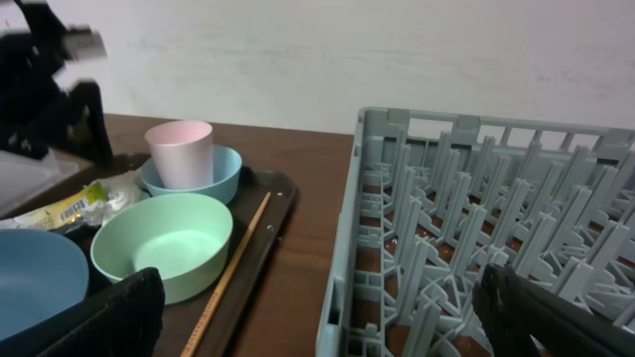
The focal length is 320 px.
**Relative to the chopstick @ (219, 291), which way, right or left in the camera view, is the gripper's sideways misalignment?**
Right.

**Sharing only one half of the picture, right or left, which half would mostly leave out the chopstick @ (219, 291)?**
Right.

